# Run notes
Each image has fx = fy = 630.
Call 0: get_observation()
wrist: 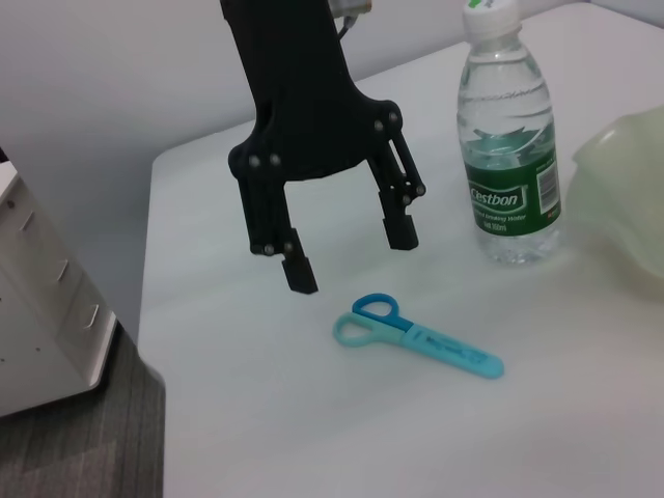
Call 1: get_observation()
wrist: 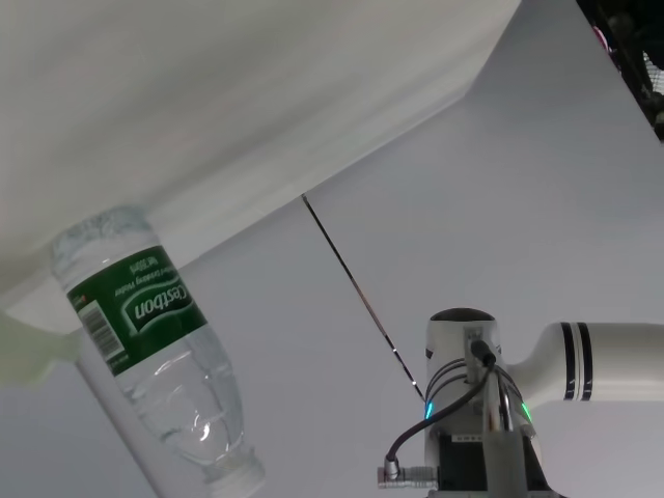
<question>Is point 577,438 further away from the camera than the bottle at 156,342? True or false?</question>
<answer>true</answer>
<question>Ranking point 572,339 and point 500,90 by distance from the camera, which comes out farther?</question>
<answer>Point 500,90 is further.</answer>
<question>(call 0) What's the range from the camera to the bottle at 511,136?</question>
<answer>The camera is 0.389m from the bottle at 511,136.</answer>
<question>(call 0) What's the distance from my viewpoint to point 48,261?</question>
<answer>Somewhere near 1.639m.</answer>
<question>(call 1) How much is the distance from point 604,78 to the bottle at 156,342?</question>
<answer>approx 0.621m</answer>
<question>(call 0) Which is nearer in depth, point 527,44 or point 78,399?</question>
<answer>That's point 527,44.</answer>
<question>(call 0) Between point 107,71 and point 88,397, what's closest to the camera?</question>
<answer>Point 107,71.</answer>
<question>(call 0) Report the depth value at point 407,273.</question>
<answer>Approximately 0.475m.</answer>
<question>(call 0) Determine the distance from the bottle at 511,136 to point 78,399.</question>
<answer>roughly 1.585m</answer>
